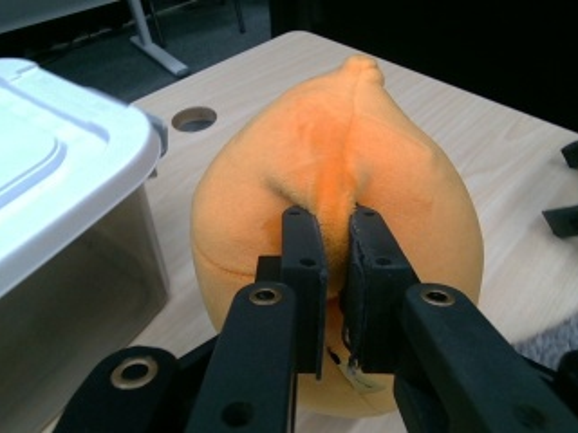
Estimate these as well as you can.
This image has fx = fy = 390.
The spot at pixel (51, 231) or the spot at pixel (127, 85), which one's closer? The spot at pixel (51, 231).
Can you tell me whether the spot at pixel (176, 242) or the spot at pixel (46, 83) is closer to the camera? The spot at pixel (46, 83).
How far from the camera would you say the spot at pixel (259, 17) is? Give it in centimeters. 223.4cm.
